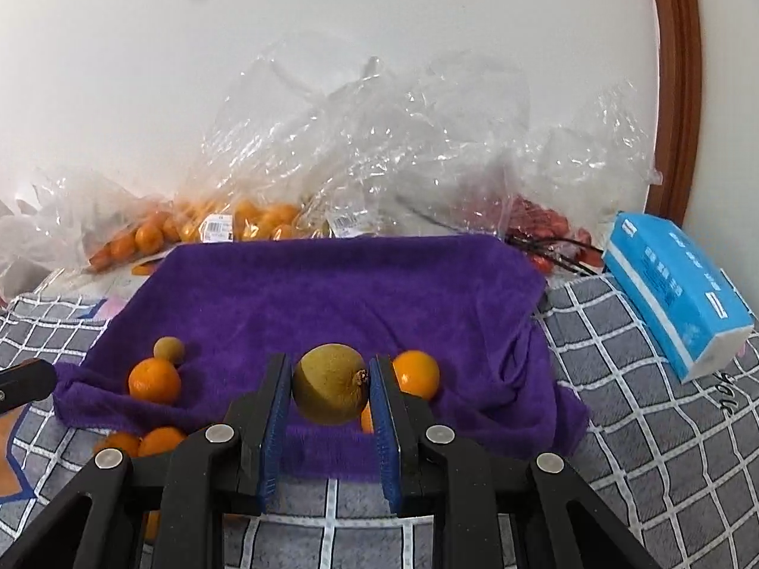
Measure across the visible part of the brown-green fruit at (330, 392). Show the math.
True size ≈ 2.7 cm
Endpoints: (330, 343), (330, 425)
Size in the image = 425 - 343 = 82 px
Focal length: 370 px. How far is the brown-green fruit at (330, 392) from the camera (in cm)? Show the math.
Distance = focal length * true size / size in the image = 370 * 2.7 / 82 = 12.2 cm
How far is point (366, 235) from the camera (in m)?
0.359
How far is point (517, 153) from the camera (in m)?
0.383
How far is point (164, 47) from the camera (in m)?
0.399
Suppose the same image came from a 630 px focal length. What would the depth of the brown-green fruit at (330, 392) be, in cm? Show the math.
Distance = focal length * true size / size in the image = 630 * 2.7 / 82 = 20.7 cm
